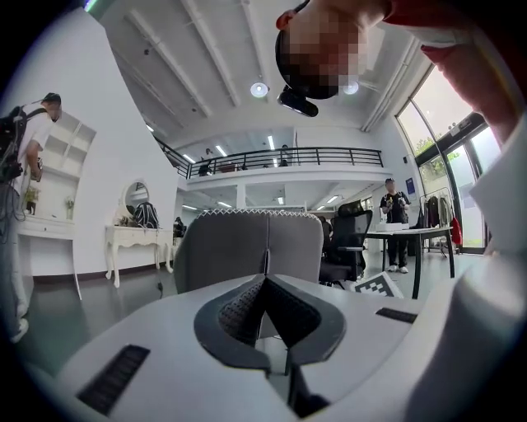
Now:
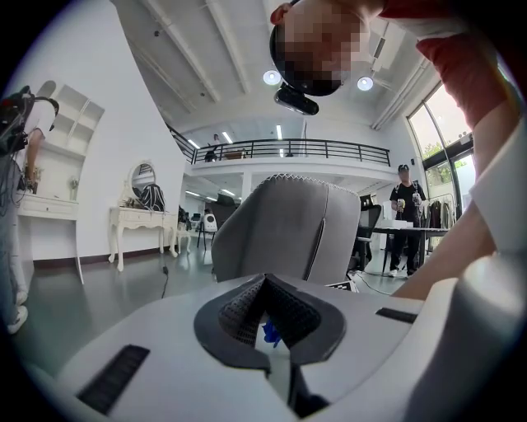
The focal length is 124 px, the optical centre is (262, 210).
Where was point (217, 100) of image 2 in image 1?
[209, 114]
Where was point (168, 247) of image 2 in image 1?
[164, 263]
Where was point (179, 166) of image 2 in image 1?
[172, 182]
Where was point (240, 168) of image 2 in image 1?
[234, 181]
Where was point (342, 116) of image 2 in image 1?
[332, 122]
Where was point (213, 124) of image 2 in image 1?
[206, 138]
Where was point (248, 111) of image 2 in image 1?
[239, 124]
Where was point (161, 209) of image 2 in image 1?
[155, 226]
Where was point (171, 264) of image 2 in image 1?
[167, 280]
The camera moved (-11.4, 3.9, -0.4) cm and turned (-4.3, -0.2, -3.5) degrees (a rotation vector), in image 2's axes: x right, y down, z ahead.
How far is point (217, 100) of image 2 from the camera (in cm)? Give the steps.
Same point in image 1: (209, 114)
Lens distortion: too large to triangulate
Depth by eye ≈ 328.9 cm
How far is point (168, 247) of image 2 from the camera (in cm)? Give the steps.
Same point in image 1: (164, 263)
Lens distortion: too large to triangulate
Depth by eye ≈ 172.1 cm
